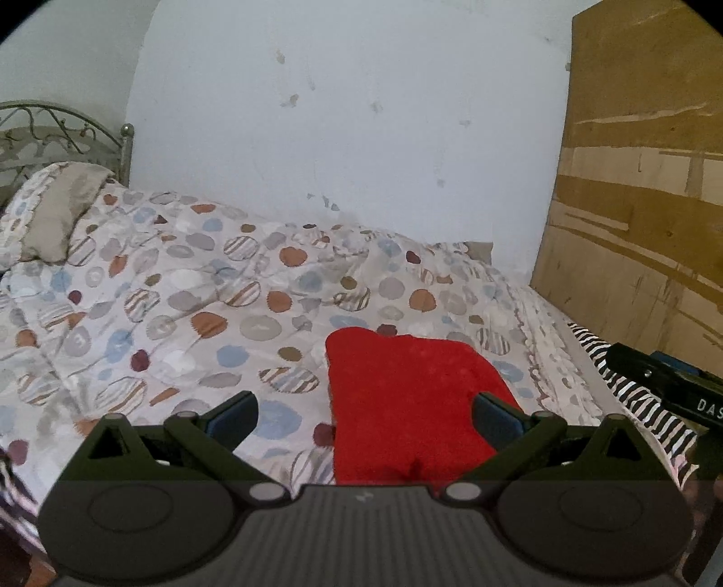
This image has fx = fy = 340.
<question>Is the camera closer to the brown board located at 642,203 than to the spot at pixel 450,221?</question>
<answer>Yes</answer>
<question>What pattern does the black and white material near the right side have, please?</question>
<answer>striped</answer>
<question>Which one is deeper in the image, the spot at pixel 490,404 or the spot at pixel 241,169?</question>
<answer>spot at pixel 241,169</answer>
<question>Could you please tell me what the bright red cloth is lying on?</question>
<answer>on the bed</answer>
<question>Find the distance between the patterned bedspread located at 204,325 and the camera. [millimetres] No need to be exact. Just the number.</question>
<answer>508</answer>
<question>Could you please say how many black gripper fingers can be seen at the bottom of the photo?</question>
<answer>two fingers</answer>
